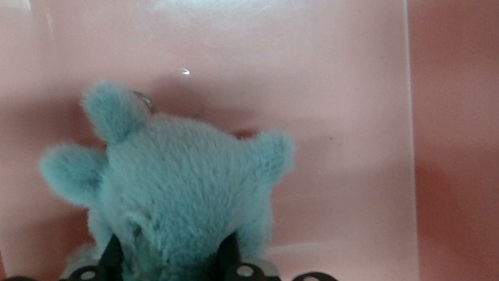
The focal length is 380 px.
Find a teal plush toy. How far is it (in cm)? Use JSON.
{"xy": [175, 184], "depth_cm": 12.7}
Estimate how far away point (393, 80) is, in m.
0.181
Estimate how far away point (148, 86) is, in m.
0.184
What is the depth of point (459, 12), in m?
0.144
